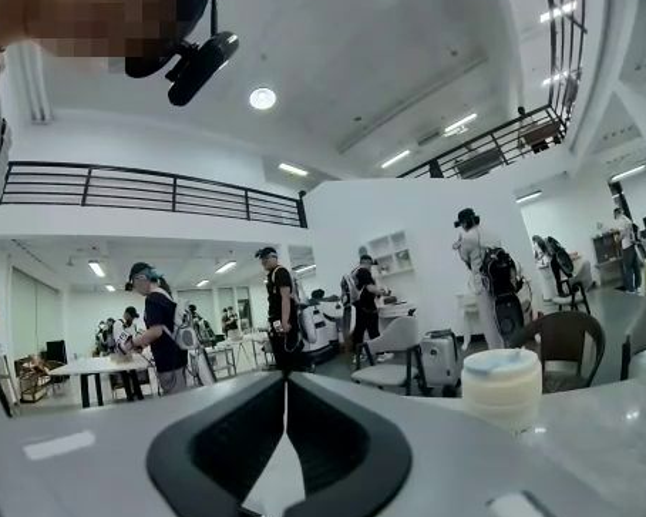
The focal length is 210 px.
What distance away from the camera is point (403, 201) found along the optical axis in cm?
349.5

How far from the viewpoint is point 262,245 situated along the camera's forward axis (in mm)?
4398

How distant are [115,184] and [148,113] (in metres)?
1.861

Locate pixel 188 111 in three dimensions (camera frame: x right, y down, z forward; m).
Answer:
(-2.842, -3.329, 3.668)

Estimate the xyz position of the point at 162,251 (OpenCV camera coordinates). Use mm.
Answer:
(-3247, -174, 3648)

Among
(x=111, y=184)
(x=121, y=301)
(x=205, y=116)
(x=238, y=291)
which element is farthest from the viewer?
(x=238, y=291)

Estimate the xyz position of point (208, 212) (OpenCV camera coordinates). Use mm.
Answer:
(-2183, -907, 3726)

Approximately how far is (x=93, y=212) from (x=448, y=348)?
465.6 cm

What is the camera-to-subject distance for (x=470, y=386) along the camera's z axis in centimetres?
19.4

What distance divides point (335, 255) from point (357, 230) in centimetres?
71.3

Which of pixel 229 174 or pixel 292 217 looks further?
pixel 292 217

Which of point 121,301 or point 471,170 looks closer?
point 471,170

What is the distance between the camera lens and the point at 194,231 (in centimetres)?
326.4

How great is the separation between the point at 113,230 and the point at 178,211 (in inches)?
45.56

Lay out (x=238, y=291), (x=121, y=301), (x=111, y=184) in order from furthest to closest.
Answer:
(x=238, y=291) → (x=121, y=301) → (x=111, y=184)

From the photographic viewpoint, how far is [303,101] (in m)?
4.868

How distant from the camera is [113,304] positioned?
15.206 feet

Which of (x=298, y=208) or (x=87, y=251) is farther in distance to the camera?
(x=298, y=208)

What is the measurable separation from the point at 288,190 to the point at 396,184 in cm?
374.1

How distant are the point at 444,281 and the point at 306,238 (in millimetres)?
3031

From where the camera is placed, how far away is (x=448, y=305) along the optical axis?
2963 mm

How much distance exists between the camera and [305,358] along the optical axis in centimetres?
312.3

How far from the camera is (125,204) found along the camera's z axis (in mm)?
2638
